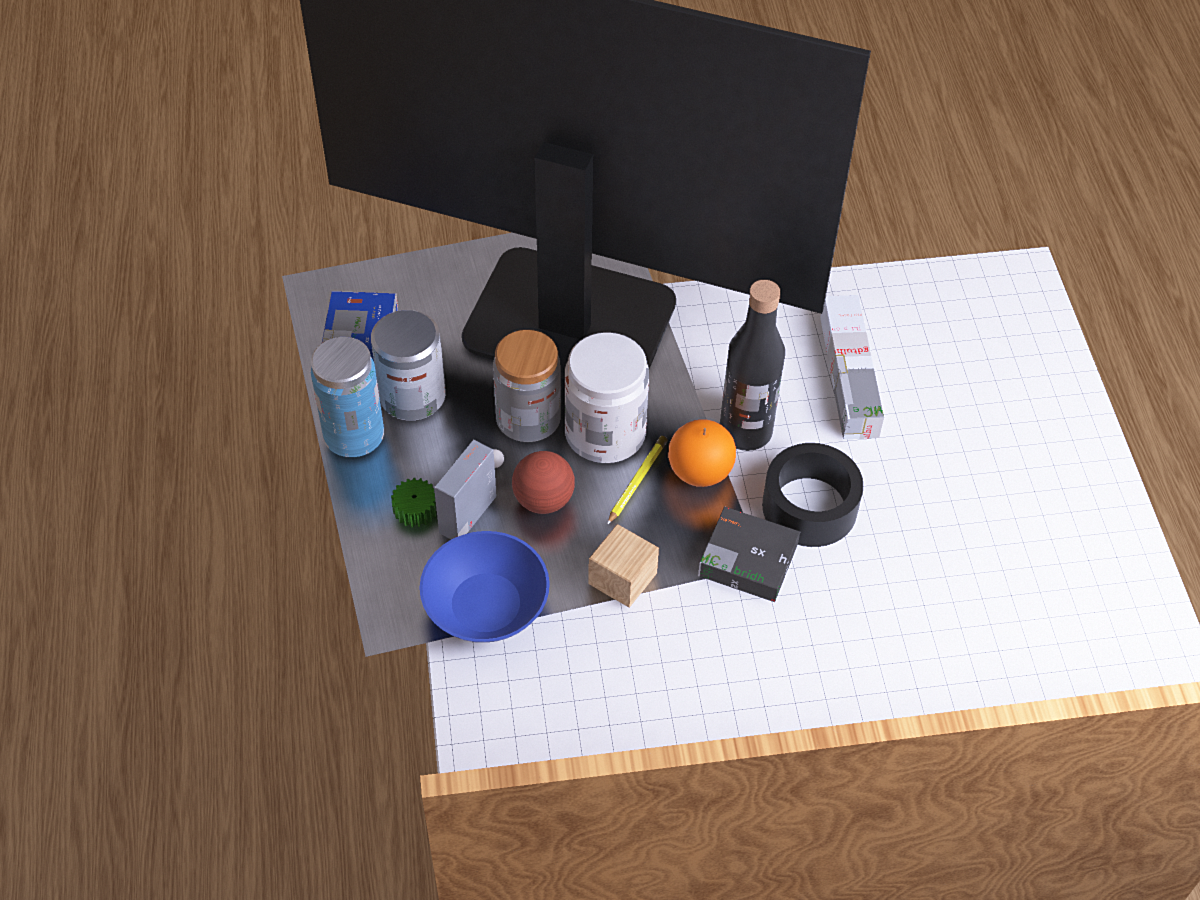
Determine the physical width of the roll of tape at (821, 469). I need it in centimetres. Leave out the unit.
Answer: 10
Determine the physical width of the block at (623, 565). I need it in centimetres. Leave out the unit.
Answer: 6
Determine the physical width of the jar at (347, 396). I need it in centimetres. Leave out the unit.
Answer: 6
